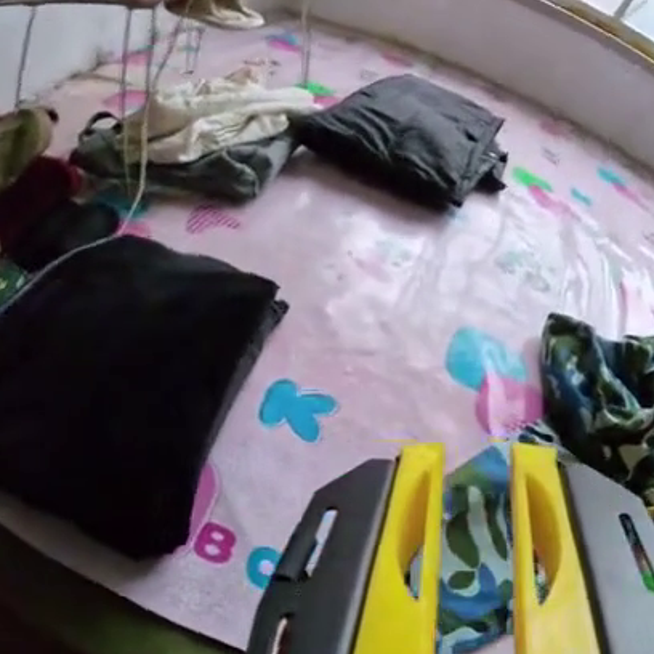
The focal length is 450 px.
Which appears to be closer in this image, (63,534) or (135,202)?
(63,534)

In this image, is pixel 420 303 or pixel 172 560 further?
pixel 420 303

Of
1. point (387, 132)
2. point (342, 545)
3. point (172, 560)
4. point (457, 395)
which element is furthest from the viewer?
point (387, 132)

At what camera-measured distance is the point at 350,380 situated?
57.0 centimetres

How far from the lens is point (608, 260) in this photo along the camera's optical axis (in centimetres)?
94.3

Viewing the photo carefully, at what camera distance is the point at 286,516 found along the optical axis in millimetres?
434

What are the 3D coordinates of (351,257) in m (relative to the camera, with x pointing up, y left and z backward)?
(0.111, -0.037, -0.736)

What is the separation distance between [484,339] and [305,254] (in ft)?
1.01

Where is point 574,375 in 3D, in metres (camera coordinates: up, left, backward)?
(-0.061, -0.367, -0.606)

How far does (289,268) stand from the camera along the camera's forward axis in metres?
0.70

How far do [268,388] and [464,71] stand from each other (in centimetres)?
162.2

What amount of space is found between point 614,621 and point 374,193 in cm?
88.2

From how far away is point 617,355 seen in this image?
0.64m

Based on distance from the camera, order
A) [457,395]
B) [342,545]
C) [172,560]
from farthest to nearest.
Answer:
1. [457,395]
2. [172,560]
3. [342,545]

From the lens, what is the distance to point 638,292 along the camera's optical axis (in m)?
0.88

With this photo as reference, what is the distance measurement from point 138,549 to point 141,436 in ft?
0.35

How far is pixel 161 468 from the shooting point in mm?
415

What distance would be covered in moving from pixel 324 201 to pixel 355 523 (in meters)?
0.79

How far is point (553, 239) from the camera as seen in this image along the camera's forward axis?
3.045 ft

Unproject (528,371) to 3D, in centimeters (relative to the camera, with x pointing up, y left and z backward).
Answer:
(-5.8, -29.9, -63.2)

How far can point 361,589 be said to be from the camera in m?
0.07

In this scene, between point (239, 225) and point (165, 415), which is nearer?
point (165, 415)

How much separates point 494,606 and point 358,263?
53.4 centimetres
